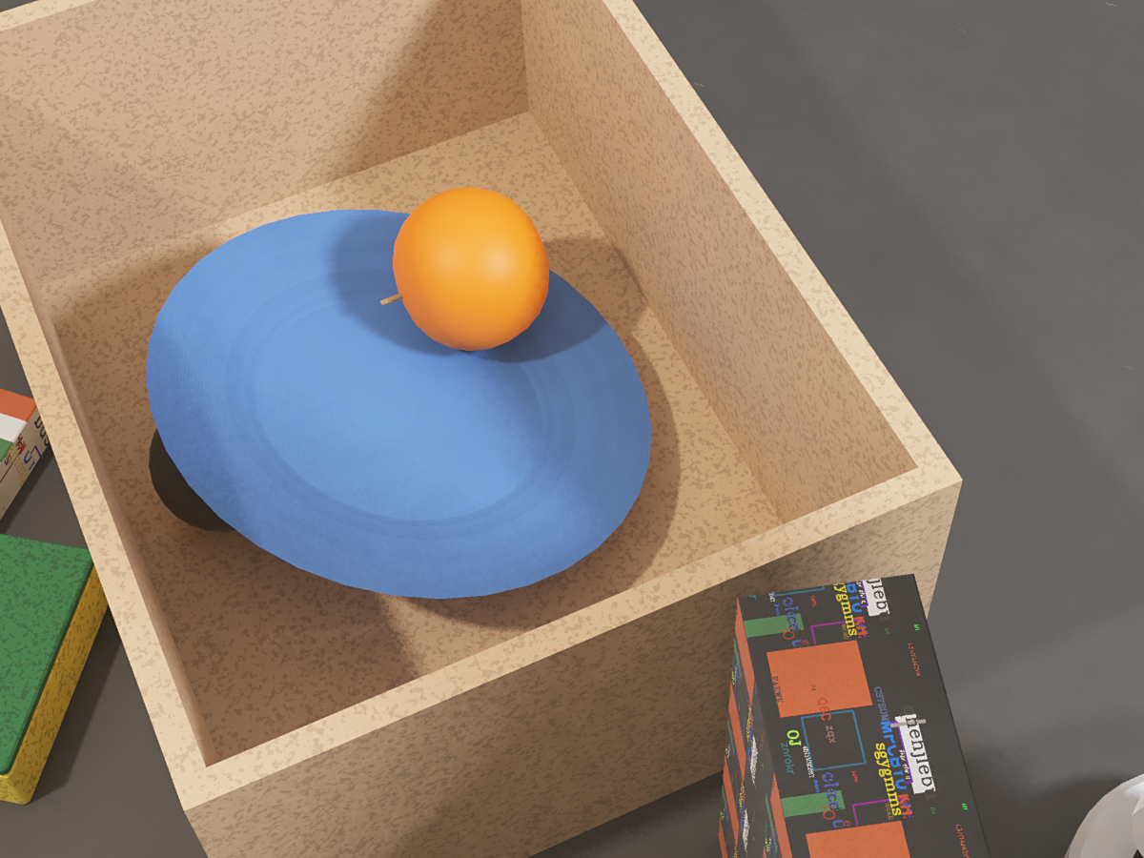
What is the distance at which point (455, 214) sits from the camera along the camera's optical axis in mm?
850

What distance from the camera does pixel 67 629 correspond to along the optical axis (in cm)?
82.2

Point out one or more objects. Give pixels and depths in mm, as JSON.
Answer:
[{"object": "plate", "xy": [391, 417], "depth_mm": 860}]

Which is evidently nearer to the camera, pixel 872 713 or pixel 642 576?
pixel 872 713

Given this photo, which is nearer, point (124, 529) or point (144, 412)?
point (124, 529)

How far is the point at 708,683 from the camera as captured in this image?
73.3 cm

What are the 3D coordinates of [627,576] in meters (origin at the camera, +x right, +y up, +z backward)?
(0.026, -0.068, -0.863)

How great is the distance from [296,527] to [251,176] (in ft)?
0.830

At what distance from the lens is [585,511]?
84.1cm

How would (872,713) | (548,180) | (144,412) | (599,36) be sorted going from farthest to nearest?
(548,180), (144,412), (599,36), (872,713)

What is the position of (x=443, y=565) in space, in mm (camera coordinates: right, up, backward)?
(-55, -58, -802)

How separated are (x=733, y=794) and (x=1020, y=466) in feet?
0.864

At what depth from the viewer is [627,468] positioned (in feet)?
2.830

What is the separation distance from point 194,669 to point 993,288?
436 millimetres

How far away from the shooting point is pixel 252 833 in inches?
26.07

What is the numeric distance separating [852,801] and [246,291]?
0.422m

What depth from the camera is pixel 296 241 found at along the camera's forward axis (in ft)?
2.967

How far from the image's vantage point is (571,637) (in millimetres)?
659
